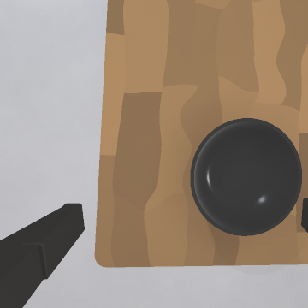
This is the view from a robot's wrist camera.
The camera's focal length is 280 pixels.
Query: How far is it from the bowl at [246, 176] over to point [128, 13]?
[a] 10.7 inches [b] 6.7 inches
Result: b
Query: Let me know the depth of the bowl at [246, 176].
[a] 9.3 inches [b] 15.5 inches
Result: a
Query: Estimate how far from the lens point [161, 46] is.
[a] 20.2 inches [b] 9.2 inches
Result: b
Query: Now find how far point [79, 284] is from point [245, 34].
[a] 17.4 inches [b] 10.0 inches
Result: b
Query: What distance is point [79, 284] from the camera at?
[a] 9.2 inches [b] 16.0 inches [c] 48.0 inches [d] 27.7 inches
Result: a
